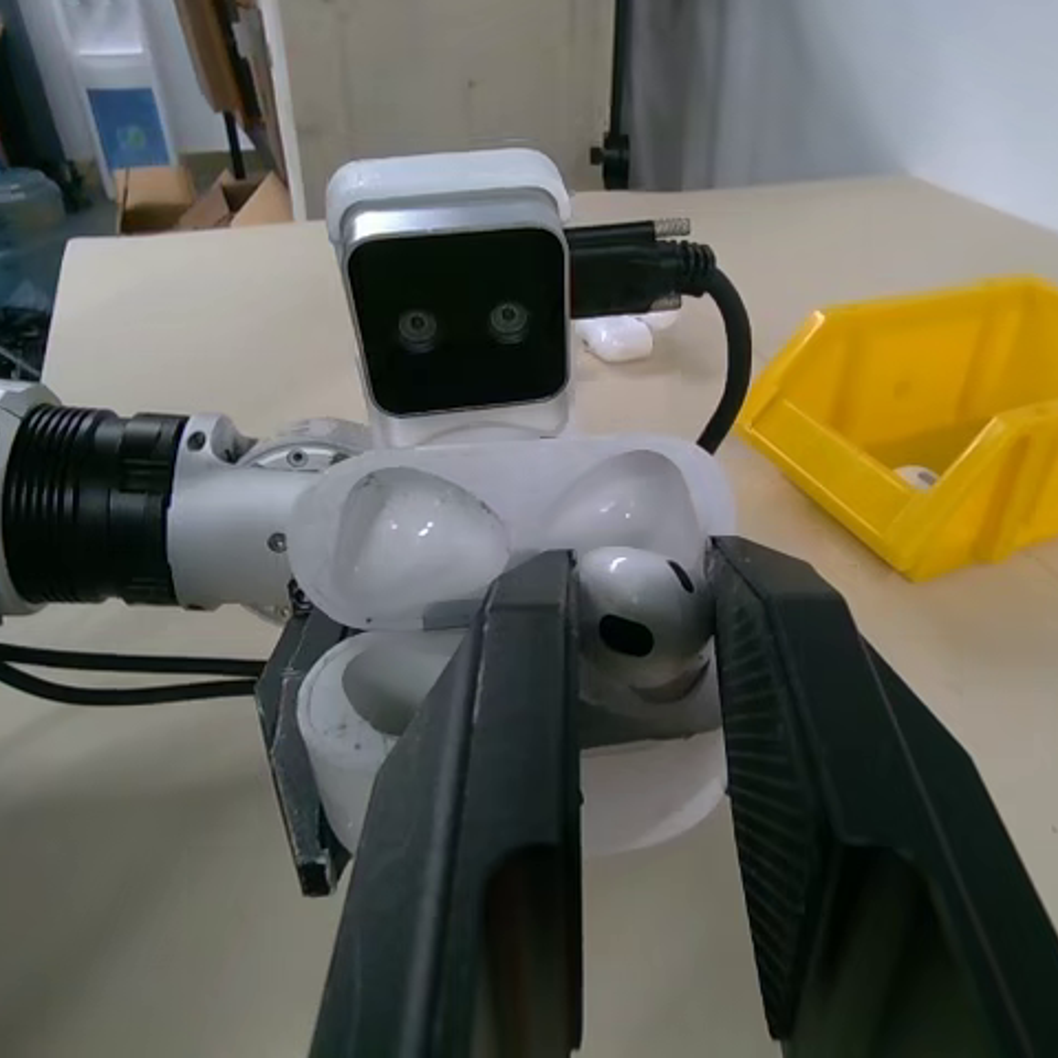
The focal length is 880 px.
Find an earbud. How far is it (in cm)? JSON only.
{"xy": [646, 616], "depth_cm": 9.4}
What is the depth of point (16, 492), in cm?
22.6
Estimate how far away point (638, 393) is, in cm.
49.7
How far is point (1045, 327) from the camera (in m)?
0.45
